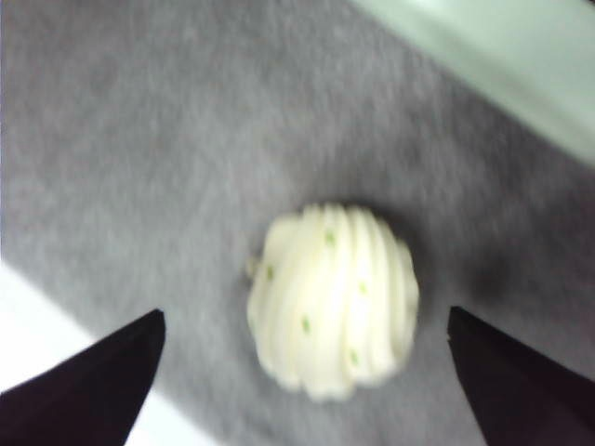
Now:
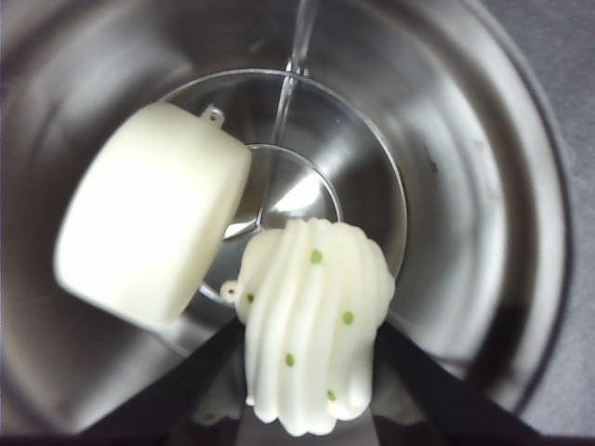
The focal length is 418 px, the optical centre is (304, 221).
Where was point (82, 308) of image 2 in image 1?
out of view
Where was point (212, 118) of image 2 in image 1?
out of view
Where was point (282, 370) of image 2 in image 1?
moved
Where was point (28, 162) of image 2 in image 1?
out of view
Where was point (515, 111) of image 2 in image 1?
out of view
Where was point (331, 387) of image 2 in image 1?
moved
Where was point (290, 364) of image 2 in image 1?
moved
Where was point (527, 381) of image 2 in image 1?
out of view
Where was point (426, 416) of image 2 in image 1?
on the gripper
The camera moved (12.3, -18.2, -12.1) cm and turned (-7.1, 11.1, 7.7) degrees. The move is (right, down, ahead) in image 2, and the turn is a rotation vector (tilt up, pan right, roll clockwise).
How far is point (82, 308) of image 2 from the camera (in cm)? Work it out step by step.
In image 1: out of view, so can't triangulate
Estimated depth ~ 11.0 cm
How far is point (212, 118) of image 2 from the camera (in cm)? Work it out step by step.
In image 1: out of view, so can't triangulate
Estimated depth ~ 11.8 cm
